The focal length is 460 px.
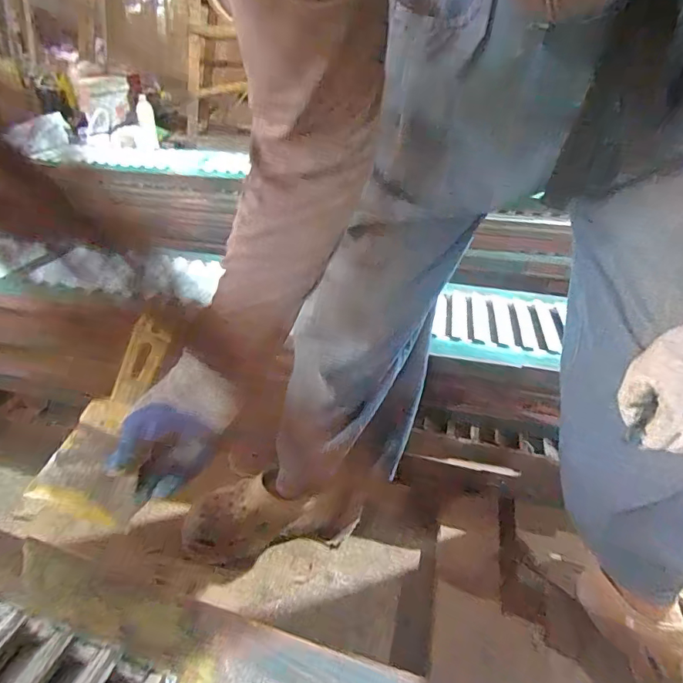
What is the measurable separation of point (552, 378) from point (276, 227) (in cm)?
60.8

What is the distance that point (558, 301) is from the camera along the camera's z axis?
0.86m

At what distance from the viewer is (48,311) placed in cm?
107.1

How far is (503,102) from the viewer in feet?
1.34

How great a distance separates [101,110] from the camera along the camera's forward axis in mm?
2324

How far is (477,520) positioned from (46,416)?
91.7cm

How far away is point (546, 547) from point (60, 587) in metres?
0.70

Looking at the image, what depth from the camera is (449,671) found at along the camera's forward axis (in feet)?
1.97

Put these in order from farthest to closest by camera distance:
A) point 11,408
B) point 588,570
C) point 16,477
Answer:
1. point 11,408
2. point 16,477
3. point 588,570

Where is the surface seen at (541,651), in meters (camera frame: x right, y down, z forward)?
(0.282, 0.437, 0.643)

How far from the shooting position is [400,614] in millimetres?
667

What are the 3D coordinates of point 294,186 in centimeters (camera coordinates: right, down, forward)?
(-3.6, -11.9, 35.7)

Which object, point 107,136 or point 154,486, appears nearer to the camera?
point 154,486

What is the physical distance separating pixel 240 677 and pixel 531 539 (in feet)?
1.98

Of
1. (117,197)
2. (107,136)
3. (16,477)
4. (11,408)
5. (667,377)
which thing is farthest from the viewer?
(107,136)

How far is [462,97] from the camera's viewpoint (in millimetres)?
411

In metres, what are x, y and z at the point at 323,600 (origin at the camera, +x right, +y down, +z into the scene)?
(-0.027, 0.394, 0.690)

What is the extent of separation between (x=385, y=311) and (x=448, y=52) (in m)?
0.24

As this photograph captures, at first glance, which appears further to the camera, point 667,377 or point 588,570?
point 588,570

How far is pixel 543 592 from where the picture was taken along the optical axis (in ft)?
2.30

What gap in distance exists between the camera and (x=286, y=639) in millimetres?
339

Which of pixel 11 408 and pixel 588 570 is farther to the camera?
pixel 11 408

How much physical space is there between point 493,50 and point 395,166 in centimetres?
12.2
